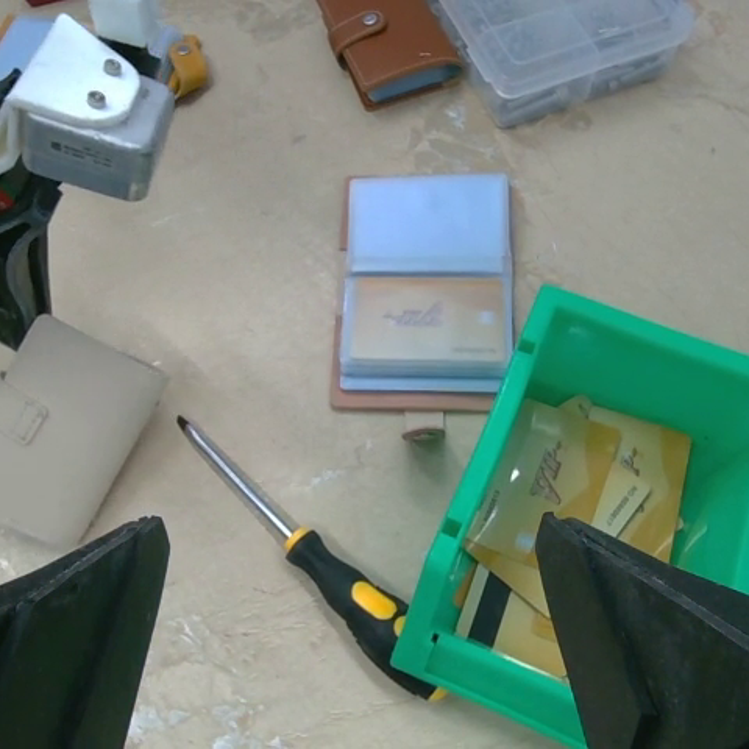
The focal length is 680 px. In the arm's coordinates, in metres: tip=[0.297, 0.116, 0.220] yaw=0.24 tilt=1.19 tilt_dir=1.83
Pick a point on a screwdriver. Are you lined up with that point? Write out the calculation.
Screwdriver: pixel (370, 609)
Spot straight below the gripper: (381, 584)
Offset right in the image ≈ -0.006 m
Offset up in the image ≈ -0.012 m
Image right, in the arm's axes = (cos(yaw), sin(yaw)) = (cos(0.24), sin(0.24)) = (0.971, 0.238)
Image up, in the arm's axes = (-sin(yaw), cos(yaw)) = (-0.238, 0.971)
Move = offset right * image right + offset up * image up = -0.006 * (0.971, 0.238) + (-0.012) * (-0.238, 0.971) = (-0.003, -0.013) m
Target = tip + move = (0.297, 0.116) + (-0.003, -0.013) = (0.294, 0.103) m
Length of the move = sqrt((-0.003)^2 + (-0.013)^2) = 0.013 m
Lined up (within 0.02 m)? 0.013 < 0.02, so yes
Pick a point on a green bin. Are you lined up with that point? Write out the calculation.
Green bin: pixel (595, 351)
Spot straight below the gripper: (381, 584)
Offset right in the image ≈ 0.104 m
Offset up in the image ≈ 0.102 m
Image right, in the arm's axes = (cos(yaw), sin(yaw)) = (cos(0.24), sin(0.24)) = (0.971, 0.238)
Image up, in the arm's axes = (-sin(yaw), cos(yaw)) = (-0.238, 0.971)
Move = offset right * image right + offset up * image up = 0.104 * (0.971, 0.238) + 0.102 * (-0.238, 0.971) = (0.077, 0.124) m
Target = tip + move = (0.297, 0.116) + (0.077, 0.124) = (0.374, 0.240) m
Length of the move = sqrt(0.077^2 + 0.124^2) = 0.146 m
Lined up (within 0.02 m)? 0.146 >= 0.02, so no
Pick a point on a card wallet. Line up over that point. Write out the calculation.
Card wallet: pixel (392, 47)
Spot straight below the gripper: (381, 584)
Offset right in the image ≈ 0.011 m
Offset up in the image ≈ 0.347 m
Image right, in the arm's axes = (cos(yaw), sin(yaw)) = (cos(0.24), sin(0.24)) = (0.971, 0.238)
Image up, in the arm's axes = (-sin(yaw), cos(yaw)) = (-0.238, 0.971)
Move = offset right * image right + offset up * image up = 0.011 * (0.971, 0.238) + 0.347 * (-0.238, 0.971) = (-0.072, 0.340) m
Target = tip + move = (0.297, 0.116) + (-0.072, 0.340) = (0.225, 0.456) m
Length of the move = sqrt((-0.072)^2 + 0.340^2) = 0.348 m
Lined up already (within 0.02 m)? 0.348 >= 0.02, so no
